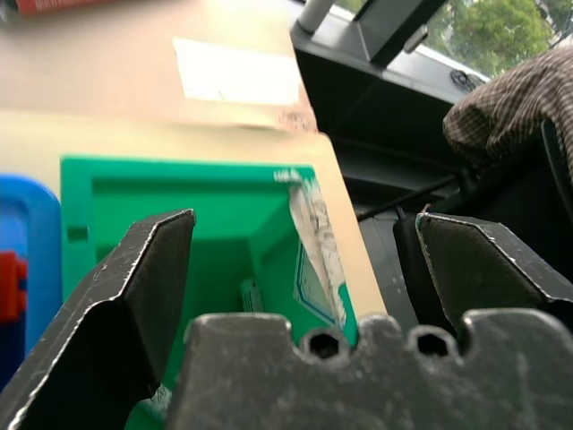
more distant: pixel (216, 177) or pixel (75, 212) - Pixel (216, 177).
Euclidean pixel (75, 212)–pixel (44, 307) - 1.5 inches.
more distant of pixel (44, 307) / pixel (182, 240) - Pixel (44, 307).
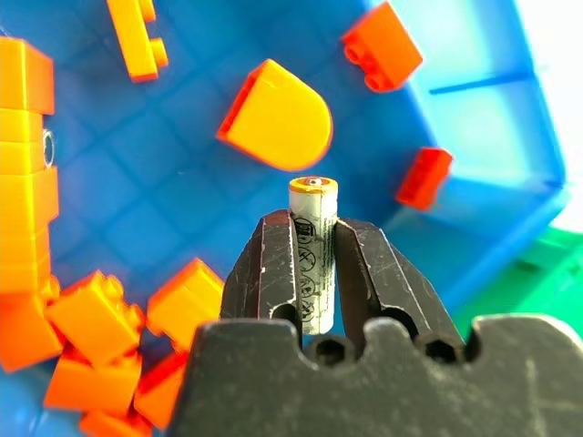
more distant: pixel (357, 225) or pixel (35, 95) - Pixel (35, 95).
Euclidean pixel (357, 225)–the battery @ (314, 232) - 0.5 inches.
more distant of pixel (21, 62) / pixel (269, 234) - Pixel (21, 62).
